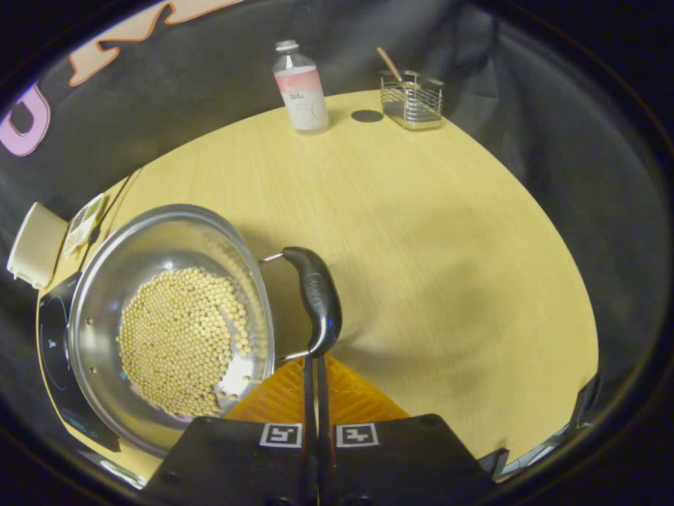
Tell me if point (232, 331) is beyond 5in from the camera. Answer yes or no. yes
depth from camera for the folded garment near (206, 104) folded garment not found
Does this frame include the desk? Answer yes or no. yes
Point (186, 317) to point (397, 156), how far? 13in
